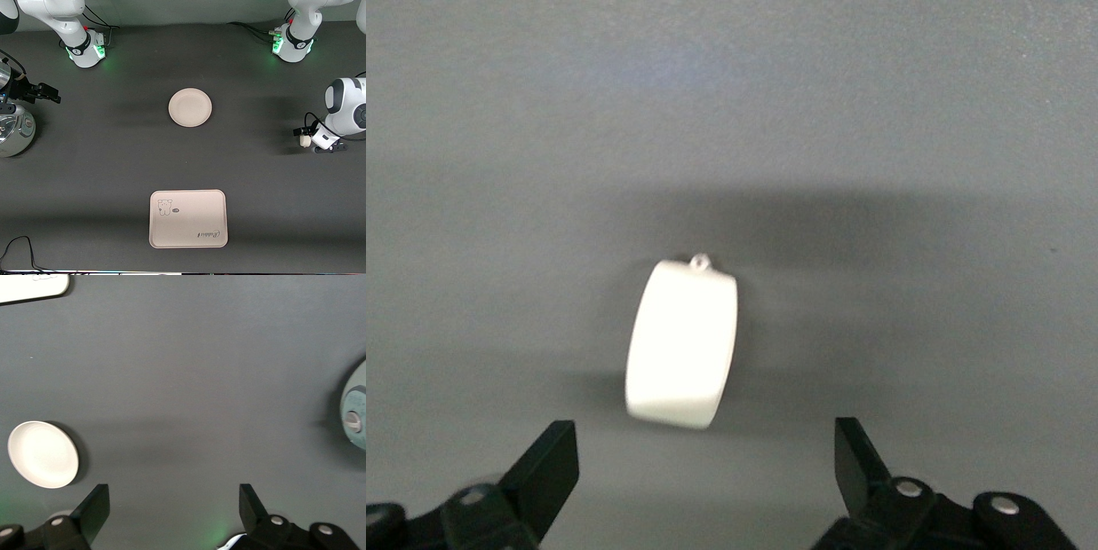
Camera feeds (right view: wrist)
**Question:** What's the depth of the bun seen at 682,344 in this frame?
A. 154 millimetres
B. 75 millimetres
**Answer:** A

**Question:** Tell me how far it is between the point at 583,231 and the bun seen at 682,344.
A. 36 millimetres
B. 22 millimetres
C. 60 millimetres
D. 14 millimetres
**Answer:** C

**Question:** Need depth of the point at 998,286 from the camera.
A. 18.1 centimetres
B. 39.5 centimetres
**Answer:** A

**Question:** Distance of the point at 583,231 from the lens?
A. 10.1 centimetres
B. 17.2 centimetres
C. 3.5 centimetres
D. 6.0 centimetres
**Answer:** B

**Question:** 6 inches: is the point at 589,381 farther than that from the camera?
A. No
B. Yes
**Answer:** B

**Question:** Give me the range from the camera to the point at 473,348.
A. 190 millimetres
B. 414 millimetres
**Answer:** A

